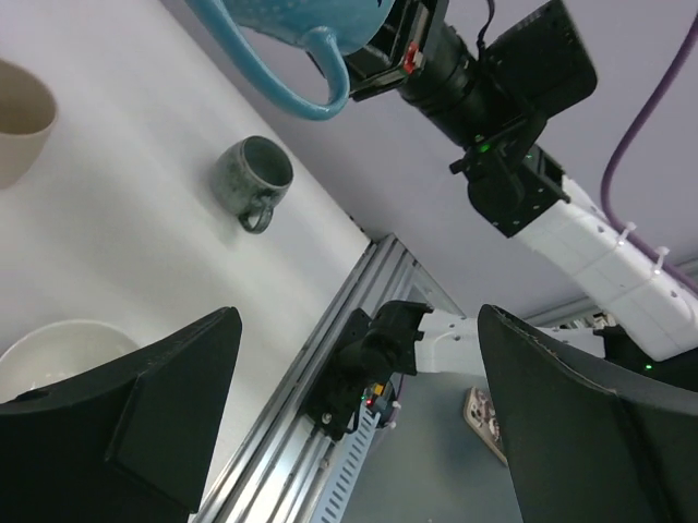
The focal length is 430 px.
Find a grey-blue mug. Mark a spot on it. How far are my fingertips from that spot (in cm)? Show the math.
Where the fingertips would meet: pixel (357, 317), depth ≈ 14.9 cm
Grey-blue mug: pixel (253, 173), depth ≈ 51.9 cm
Forward = object depth - fingertip depth = 51.9 - 14.9 = 37.0 cm
Right of the fingertips ≈ -12.4 cm
Down from the fingertips ≈ -12.7 cm
Distance = √(forward² + right² + down²) = √(37.0² + (-12.4)² + (-12.7)²) = 41.0 cm
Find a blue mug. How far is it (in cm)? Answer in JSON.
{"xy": [328, 27], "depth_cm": 19.4}
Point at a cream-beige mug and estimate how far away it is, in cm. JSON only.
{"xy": [27, 102], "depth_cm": 37.5}
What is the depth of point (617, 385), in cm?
7.8
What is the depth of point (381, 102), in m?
0.69
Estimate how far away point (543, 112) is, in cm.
31.5
